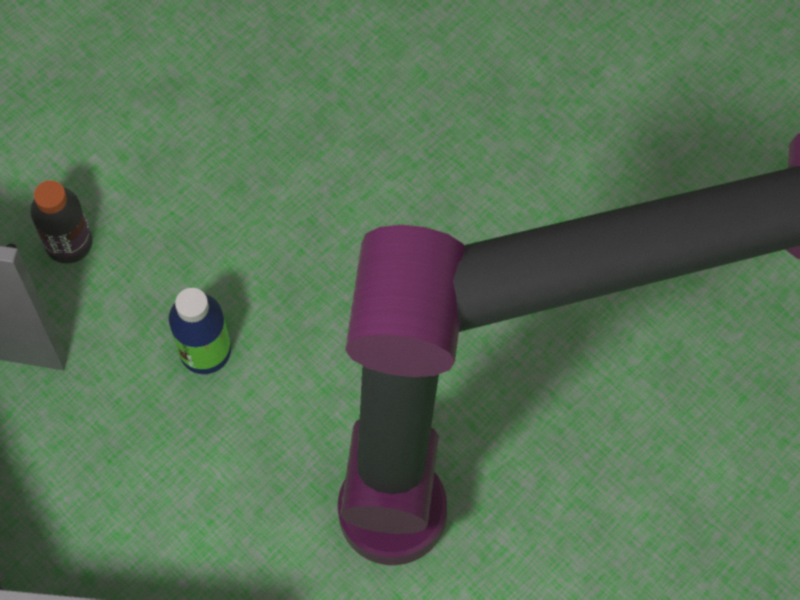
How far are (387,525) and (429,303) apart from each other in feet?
1.504

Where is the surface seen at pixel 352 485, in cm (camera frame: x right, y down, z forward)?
(-4.3, 16.7, 182.8)

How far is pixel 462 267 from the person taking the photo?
1471 millimetres

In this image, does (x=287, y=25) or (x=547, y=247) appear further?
(x=287, y=25)

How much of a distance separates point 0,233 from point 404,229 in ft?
2.480

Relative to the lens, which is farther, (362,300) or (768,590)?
(768,590)

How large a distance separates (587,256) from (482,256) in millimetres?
82

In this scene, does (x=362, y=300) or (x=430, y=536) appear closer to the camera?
(x=362, y=300)

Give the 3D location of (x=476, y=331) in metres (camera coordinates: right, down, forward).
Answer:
(0.077, 0.032, 2.040)

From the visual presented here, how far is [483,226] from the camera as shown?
2086mm

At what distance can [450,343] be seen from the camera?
1.449m

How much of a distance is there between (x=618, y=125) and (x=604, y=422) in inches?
13.03

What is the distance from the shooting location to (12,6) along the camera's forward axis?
7.224ft

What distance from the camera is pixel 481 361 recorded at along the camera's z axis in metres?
2.027

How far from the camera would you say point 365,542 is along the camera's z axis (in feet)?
6.295

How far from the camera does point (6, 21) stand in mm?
2194

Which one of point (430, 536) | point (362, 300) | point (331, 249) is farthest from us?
point (331, 249)

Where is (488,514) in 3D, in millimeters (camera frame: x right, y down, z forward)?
(85, 207, 1963)

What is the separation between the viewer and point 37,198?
6.514 feet

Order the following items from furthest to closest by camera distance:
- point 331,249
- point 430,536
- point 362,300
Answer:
point 331,249 → point 430,536 → point 362,300

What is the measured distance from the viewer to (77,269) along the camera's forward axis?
2076 mm

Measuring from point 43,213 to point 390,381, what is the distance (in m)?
0.581

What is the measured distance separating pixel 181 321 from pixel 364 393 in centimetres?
36.5
